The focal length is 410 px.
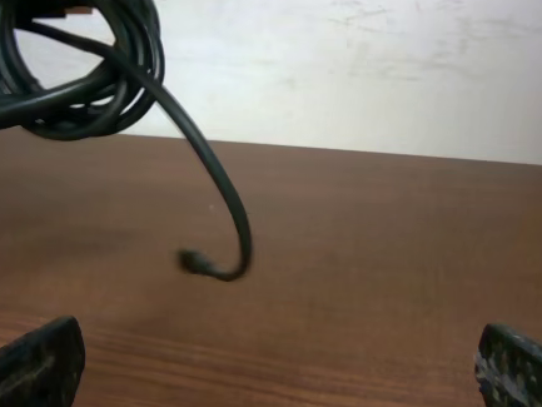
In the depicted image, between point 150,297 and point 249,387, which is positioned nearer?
point 249,387

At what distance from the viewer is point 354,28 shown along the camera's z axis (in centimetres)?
53.0

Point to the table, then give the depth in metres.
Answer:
(449,249), 0.407 metres

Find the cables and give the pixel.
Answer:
(60, 61)

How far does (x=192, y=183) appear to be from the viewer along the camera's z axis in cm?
52.6

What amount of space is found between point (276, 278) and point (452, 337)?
15.3 centimetres

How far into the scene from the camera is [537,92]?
532mm

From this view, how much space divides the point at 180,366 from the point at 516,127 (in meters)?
0.539

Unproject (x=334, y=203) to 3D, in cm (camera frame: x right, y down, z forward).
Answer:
(7.7, 0.0, 48.4)

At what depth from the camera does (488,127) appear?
566 millimetres

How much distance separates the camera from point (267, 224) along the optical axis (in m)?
0.446

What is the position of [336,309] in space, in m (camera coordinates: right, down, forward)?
(0.054, 0.088, 0.337)

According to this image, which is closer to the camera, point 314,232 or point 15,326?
point 15,326

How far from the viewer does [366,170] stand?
558 millimetres

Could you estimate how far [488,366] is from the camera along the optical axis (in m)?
0.090

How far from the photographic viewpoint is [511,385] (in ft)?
0.266

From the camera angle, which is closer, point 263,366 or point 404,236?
point 263,366

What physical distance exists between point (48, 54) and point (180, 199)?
0.347m

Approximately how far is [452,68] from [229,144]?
1.106 ft
